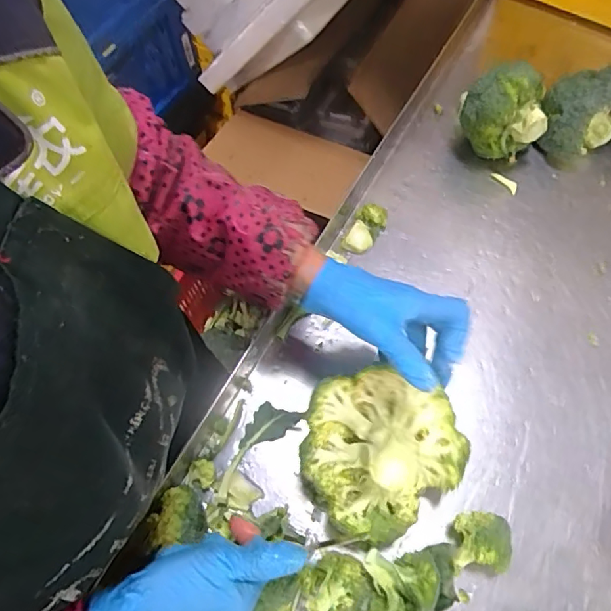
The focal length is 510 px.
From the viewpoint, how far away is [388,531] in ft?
1.427

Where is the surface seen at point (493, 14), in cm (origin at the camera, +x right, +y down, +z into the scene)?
(29.3, -45.2, 80.0)

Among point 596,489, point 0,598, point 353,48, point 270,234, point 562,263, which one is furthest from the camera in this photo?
point 353,48

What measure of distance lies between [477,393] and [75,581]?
1.307 feet

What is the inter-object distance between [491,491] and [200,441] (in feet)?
0.949

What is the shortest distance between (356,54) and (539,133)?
0.663 meters

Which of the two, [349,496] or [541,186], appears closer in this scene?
[349,496]

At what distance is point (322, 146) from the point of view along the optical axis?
1.003 m

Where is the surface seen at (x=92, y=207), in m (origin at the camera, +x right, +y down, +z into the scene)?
(-0.105, -0.048, 0.254)

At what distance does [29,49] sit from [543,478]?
0.518 metres

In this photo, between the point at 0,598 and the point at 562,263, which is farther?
the point at 562,263

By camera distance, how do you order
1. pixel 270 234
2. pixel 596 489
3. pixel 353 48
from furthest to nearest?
pixel 353 48, pixel 596 489, pixel 270 234

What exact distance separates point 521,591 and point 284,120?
2.913ft

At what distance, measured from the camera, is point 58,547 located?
26.3cm

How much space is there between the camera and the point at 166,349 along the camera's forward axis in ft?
1.181

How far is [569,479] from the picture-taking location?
0.492 metres

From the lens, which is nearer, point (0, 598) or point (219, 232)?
point (0, 598)

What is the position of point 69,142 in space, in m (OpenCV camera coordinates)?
(-0.107, -0.074, 0.234)

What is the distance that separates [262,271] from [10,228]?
231 mm

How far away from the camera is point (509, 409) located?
0.525 m

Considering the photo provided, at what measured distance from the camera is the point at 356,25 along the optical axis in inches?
40.72

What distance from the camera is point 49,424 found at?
8.73 inches

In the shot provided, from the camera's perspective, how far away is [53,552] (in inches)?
10.42
